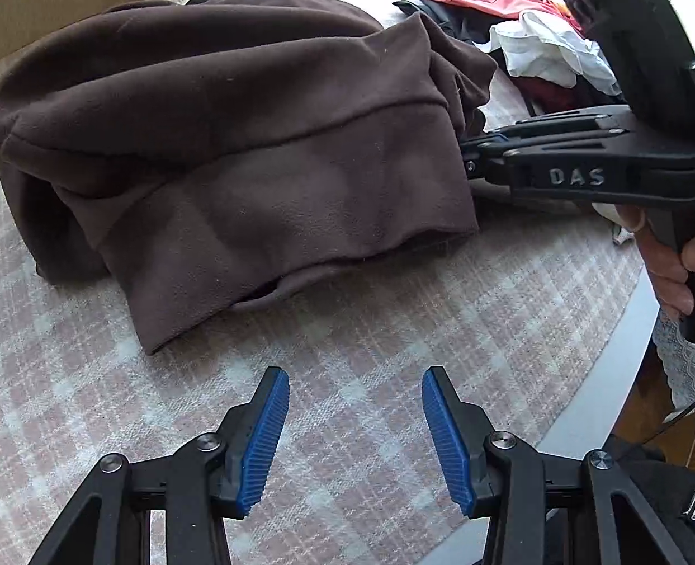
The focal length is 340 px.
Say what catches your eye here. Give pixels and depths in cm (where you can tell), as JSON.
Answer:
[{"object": "pink-and-white checked cloth", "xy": [81, 381], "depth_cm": 15.3}, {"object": "dark brown fleece garment", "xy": [227, 128]}]

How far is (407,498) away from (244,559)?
0.109 m

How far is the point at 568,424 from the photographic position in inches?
9.59

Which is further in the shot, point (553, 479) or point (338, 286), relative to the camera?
point (338, 286)

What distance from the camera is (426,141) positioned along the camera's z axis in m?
0.162

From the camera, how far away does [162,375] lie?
17.3 cm

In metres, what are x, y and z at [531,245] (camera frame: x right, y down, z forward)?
(0.179, -0.037, 0.302)

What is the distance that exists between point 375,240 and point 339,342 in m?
0.073

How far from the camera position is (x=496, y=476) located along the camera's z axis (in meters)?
0.066

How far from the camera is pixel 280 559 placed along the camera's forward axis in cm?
15.1

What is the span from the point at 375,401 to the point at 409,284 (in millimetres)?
86

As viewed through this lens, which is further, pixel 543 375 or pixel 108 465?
pixel 543 375

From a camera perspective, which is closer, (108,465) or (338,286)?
(108,465)

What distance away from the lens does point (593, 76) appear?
325mm

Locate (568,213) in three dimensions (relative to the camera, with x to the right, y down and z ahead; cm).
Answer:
(26.2, -8.3, 34.4)

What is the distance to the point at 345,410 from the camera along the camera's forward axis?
19.8 cm

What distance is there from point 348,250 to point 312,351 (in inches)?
2.78

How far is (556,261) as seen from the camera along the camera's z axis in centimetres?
30.8
